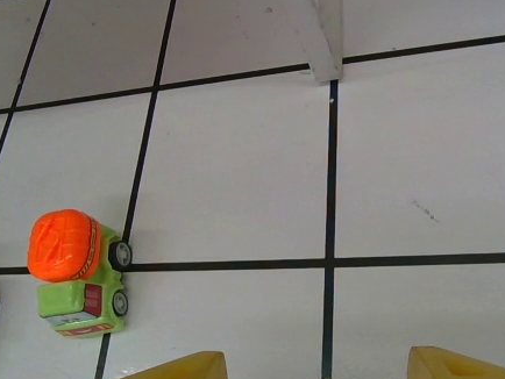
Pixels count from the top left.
- Starting from the centre of the picture, which direction leads away from the orange-drum green truck, right or left?
= right
- If every pixel's y were replaced by height minus y, which side would the orange-drum green truck land on, right or left?
= left
